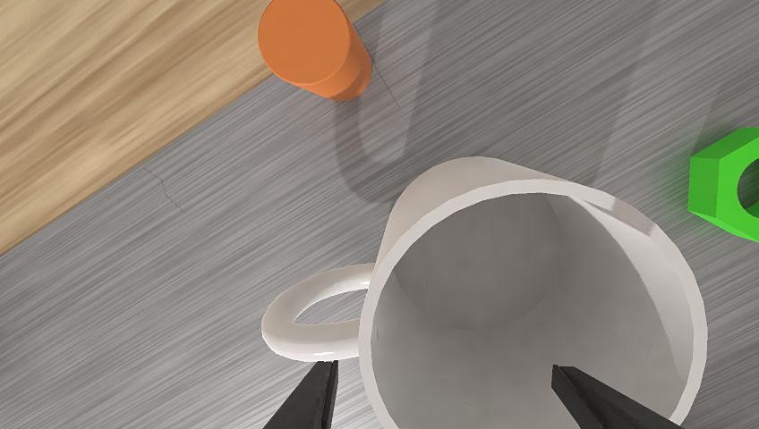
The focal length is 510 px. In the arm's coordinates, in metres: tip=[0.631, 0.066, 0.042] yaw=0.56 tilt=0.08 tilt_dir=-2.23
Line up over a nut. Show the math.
Nut: pixel (721, 181)
Spot straight below the gripper: (430, 260)
Offset right in the picture ≈ 0.108 m
Offset up in the picture ≈ 0.040 m
Picture right, in the arm's axes = (cos(yaw), sin(yaw)) = (cos(0.56), sin(0.56)) = (0.847, 0.531)
Picture up, in the arm's axes = (-sin(yaw), cos(yaw)) = (-0.531, 0.847)
Move = offset right × picture right + offset up × picture up = 0.108 × (0.847, 0.531) + 0.040 × (-0.531, 0.847) = (0.070, 0.091) m
Goal = tip + move = (0.631, 0.066) + (0.070, 0.091) = (0.701, 0.157) m
Distance to move = √(0.070² + 0.091²) = 0.115 m
Already lined up (within 0.02 m)? 0.115 ≥ 0.02, so no
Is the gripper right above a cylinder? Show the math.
Cylinder: pixel (314, 47)
Spot straight below the gripper: (430, 260)
Offset right in the picture ≈ -0.037 m
Offset up in the picture ≈ 0.077 m
Picture right, in the arm's axes = (cos(yaw), sin(yaw)) = (cos(0.56), sin(0.56)) = (0.847, 0.531)
Picture up, in the arm's axes = (-sin(yaw), cos(yaw)) = (-0.531, 0.847)
Move = offset right × picture right + offset up × picture up = -0.037 × (0.847, 0.531) + 0.077 × (-0.531, 0.847) = (-0.072, 0.046) m
Goal = tip + move = (0.631, 0.066) + (-0.072, 0.046) = (0.559, 0.112) m
Distance to move = √((-0.072)² + 0.046²) = 0.085 m
Lined up (within 0.02 m)? 0.085 ≥ 0.02, so no
